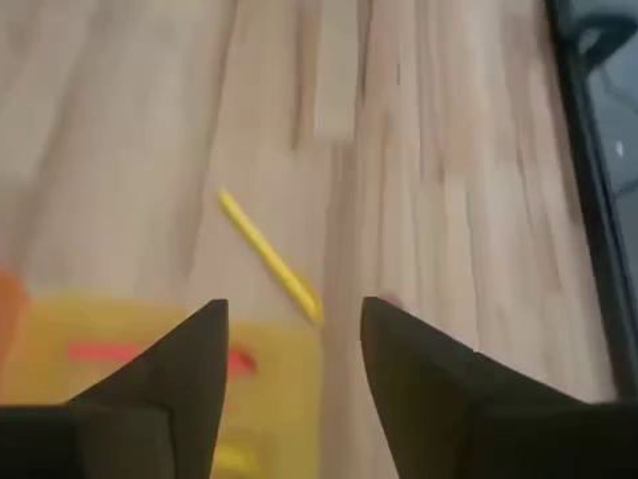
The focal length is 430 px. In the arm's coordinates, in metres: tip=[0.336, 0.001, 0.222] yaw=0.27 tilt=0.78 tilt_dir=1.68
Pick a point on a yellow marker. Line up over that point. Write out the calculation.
Yellow marker: at (306, 298)
Spot straight below the gripper: (221, 391)
Gap right in the image ≈ 0.065 m
Gap up in the image ≈ 0.071 m
Image right, in the arm's axes = (cos(yaw), sin(yaw)) = (cos(0.27), sin(0.27)) = (0.964, 0.267)
Image up, in the arm's axes = (-sin(yaw), cos(yaw)) = (-0.267, 0.964)
Move = gap right × image right + gap up × image up = 0.065 × (0.964, 0.267) + 0.071 × (-0.267, 0.964) = (0.044, 0.086) m
New position = tip + move = (0.336, 0.001) + (0.044, 0.086) = (0.380, 0.087) m
Length of the move = √(0.044² + 0.086²) = 0.097 m
Lined up before moving (within 0.02 m)? 0.097 ≥ 0.02, so no
